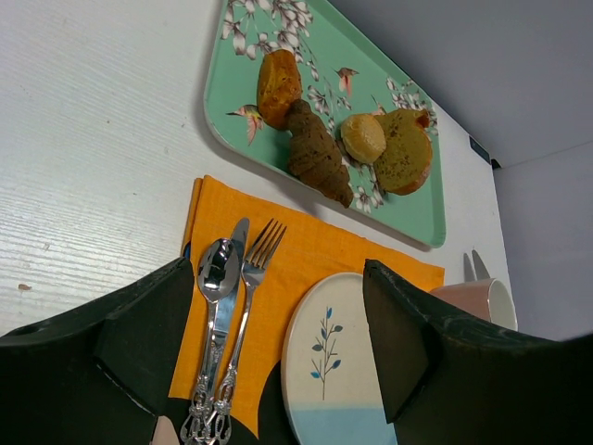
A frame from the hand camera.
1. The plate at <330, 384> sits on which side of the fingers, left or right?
right
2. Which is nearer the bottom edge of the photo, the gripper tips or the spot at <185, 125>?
The gripper tips
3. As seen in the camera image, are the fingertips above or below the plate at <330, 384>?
Above
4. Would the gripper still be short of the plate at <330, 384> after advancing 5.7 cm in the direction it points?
No
